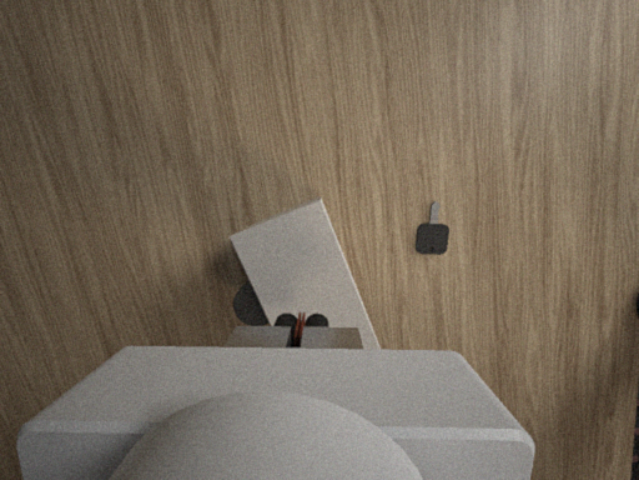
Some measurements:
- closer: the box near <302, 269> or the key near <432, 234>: box
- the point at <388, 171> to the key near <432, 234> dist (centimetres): 6.8
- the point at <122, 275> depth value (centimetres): 25.1
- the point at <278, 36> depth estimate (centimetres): 21.5
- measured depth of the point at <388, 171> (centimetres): 23.4
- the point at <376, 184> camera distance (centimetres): 23.6
